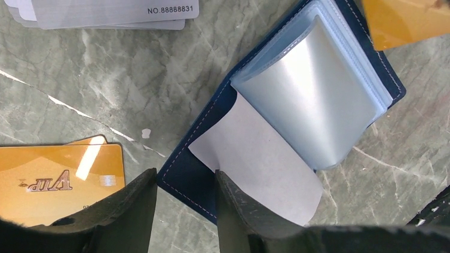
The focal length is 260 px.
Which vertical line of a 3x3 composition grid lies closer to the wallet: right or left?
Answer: Right
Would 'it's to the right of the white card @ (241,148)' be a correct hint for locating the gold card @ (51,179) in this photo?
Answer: No
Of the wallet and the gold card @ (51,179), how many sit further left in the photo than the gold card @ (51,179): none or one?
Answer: None
